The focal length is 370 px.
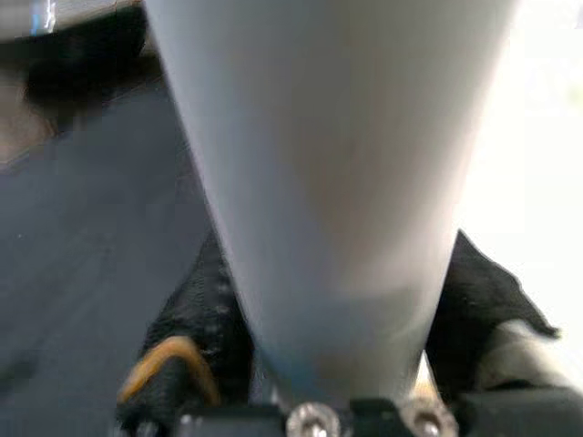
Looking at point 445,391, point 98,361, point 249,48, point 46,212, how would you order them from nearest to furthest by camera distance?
1. point 249,48
2. point 445,391
3. point 98,361
4. point 46,212

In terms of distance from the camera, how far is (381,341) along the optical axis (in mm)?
60

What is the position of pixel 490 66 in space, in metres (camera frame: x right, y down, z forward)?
(0.026, -0.020, 0.050)

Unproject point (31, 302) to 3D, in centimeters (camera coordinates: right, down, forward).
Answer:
(-15.4, 5.0, 21.1)

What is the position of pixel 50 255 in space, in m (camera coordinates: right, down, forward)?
(-0.161, 0.026, 0.238)

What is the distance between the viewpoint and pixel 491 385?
0.199 ft

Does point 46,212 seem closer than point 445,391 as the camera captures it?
No

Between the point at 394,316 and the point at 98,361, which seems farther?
the point at 98,361

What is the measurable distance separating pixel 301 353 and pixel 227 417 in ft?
0.048

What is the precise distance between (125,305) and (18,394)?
5.9 centimetres

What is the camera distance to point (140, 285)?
21.6cm

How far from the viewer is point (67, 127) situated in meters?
0.370

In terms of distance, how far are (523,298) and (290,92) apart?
51mm

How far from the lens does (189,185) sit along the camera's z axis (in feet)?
0.949

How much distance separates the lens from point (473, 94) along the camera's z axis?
0.051 m

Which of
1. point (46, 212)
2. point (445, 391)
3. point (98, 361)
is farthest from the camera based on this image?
point (46, 212)

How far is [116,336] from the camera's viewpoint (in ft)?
0.629

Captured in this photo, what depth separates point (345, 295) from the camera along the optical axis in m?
0.060

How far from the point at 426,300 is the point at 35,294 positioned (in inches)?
9.29

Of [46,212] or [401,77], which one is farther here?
[46,212]

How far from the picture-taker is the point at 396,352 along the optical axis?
0.206 feet
